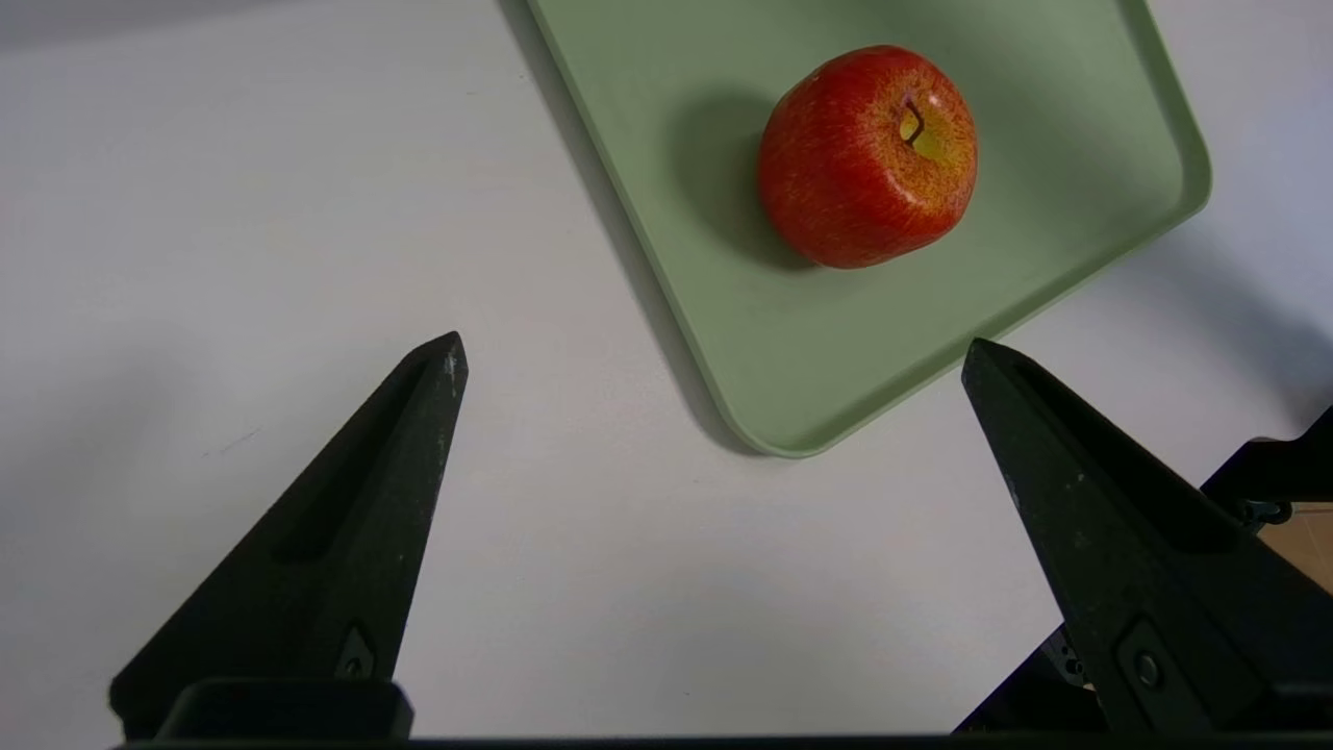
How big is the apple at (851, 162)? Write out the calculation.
Actual span ≈ 8.0 cm
Endpoints: (761, 199), (969, 115)
Span in the image = √((969 - 761)² + (199 - 115)²) = 224 px
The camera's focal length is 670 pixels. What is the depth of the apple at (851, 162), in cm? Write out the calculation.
Depth = focal length × actual span / span in the image = 670 × 8.0 / 224 = 23.9 cm
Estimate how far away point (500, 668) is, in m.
0.221
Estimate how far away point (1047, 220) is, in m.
0.356
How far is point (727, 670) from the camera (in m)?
0.252
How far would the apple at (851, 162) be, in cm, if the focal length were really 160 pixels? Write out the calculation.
Depth = focal length × actual span / span in the image = 160 × 8.0 / 224 = 5.7 cm
